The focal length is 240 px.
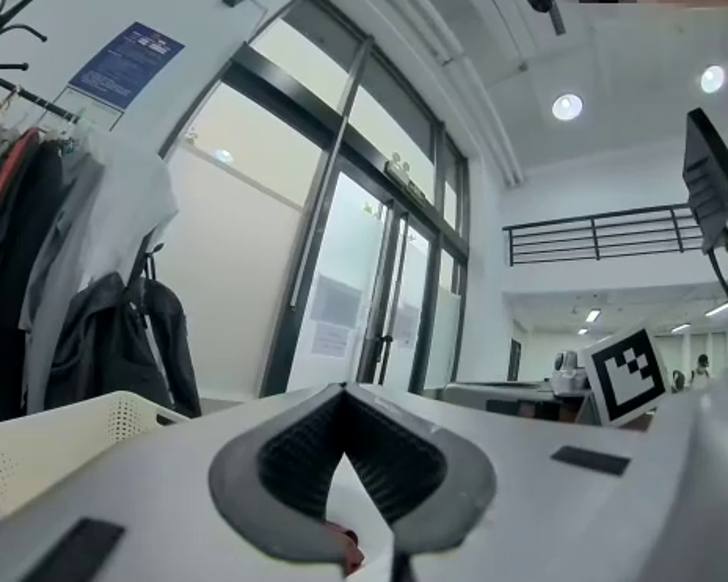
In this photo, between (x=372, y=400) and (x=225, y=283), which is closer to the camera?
(x=372, y=400)

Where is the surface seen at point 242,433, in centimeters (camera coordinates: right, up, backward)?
(-3.8, -4.7, -6.5)

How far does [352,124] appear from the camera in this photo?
5.758 feet

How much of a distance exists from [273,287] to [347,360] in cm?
79.4

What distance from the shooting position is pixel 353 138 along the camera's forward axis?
166.8 cm

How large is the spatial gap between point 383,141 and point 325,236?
130.5cm

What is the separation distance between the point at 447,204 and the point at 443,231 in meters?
0.72

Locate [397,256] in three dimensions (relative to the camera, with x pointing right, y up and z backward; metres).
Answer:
(0.307, 0.309, -2.118)

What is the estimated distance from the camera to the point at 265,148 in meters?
1.26

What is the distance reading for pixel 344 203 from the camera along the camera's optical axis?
171.1cm

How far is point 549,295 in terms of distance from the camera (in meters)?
3.67

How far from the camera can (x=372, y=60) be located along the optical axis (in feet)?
6.76

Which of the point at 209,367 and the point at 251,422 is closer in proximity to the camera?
the point at 251,422

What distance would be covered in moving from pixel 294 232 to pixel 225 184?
50.9 cm

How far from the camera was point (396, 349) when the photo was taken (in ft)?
7.10

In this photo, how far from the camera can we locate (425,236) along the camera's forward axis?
8.505 ft

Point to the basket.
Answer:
[50, 446]

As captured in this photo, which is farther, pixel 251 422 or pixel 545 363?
pixel 545 363
